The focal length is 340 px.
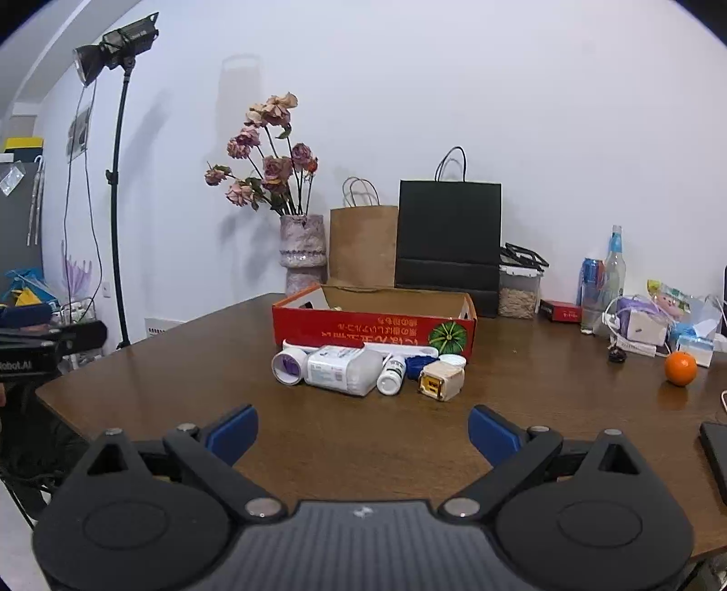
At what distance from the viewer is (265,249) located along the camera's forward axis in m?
1.07

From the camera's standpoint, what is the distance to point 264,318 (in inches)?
30.06

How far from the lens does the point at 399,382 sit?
406 mm

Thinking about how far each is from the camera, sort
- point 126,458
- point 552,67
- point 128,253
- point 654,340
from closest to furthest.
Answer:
point 126,458
point 654,340
point 552,67
point 128,253

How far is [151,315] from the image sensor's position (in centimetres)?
134.2

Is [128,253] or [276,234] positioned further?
[128,253]

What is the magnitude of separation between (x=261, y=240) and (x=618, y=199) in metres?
1.10

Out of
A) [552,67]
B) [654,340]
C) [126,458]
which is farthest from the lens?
[552,67]

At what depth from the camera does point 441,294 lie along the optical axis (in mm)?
704

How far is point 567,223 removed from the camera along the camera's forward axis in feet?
2.50

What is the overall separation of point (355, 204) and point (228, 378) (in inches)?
26.20

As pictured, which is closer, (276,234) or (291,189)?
(291,189)

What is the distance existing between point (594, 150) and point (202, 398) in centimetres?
105.1

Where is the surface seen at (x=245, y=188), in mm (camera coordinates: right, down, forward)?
(-320, -370, 809)

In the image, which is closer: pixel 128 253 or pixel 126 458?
pixel 126 458

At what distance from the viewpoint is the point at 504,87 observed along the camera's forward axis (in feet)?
2.30

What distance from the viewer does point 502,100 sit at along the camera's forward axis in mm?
716

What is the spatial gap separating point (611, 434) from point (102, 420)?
1.512ft

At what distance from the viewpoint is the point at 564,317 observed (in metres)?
0.73

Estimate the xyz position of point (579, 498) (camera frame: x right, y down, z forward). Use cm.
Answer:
(4.3, 3.4, 5.2)

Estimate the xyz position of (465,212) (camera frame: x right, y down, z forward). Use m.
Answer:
(0.237, -0.275, 0.747)

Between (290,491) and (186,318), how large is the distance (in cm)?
124.2

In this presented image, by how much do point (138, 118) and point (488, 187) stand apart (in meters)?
1.56
